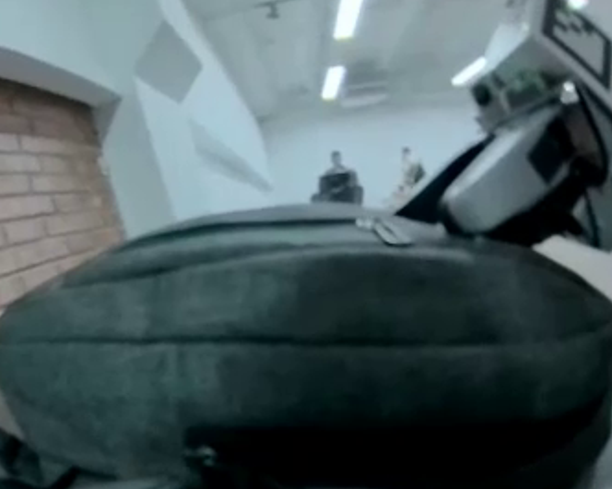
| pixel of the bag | [312, 333] |
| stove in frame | False. |
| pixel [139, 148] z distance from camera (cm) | 83.2 |
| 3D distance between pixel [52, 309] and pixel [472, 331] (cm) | 19.3 |
